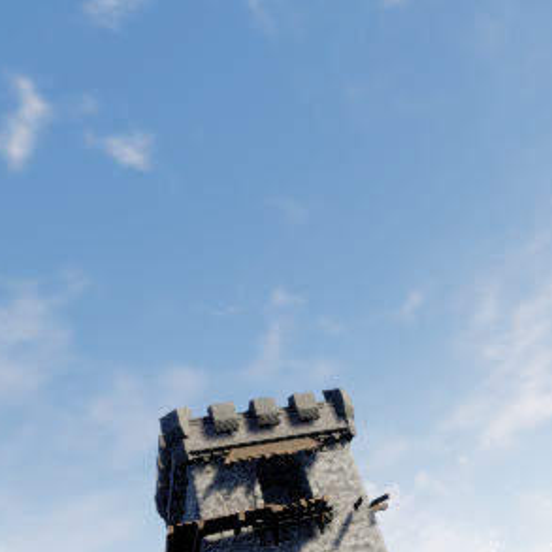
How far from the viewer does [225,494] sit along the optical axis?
3336cm

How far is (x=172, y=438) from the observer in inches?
1383

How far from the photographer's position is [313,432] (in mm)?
36569

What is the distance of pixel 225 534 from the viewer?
3169 cm

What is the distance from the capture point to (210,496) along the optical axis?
33171mm

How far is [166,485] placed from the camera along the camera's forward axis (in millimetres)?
38544

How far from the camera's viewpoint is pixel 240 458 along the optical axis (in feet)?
112

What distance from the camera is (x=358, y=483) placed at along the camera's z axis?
35001mm

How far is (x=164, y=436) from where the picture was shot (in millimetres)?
35322
